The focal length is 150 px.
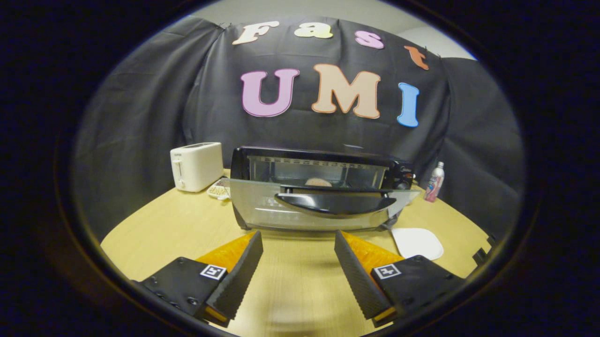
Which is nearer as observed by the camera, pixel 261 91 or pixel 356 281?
pixel 356 281

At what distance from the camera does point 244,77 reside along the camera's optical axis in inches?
23.07

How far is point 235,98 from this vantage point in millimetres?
624

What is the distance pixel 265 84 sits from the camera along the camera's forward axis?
603 mm

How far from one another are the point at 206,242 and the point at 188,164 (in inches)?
11.17

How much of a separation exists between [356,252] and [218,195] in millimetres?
401

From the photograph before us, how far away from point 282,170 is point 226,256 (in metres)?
0.375

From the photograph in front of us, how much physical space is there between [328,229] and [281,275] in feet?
0.457

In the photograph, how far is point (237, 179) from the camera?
228mm

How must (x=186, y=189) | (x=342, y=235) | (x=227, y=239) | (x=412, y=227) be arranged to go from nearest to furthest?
(x=342, y=235)
(x=227, y=239)
(x=412, y=227)
(x=186, y=189)

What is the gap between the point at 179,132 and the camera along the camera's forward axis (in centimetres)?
62.3

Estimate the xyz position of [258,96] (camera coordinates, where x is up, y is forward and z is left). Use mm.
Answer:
(434, 626, 213)

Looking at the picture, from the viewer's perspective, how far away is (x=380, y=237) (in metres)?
0.297

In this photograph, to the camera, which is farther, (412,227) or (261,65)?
(261,65)

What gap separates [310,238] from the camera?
0.291m

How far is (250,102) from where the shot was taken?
63.5 cm

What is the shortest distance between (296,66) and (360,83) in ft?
1.069

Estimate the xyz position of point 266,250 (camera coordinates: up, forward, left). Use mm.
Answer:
(-157, 240, 66)

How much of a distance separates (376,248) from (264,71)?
0.852 meters

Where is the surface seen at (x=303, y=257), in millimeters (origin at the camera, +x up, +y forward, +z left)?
(-167, 234, 0)

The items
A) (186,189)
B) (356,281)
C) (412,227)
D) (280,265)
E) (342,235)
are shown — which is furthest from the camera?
(186,189)

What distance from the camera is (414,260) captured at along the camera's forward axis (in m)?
0.062
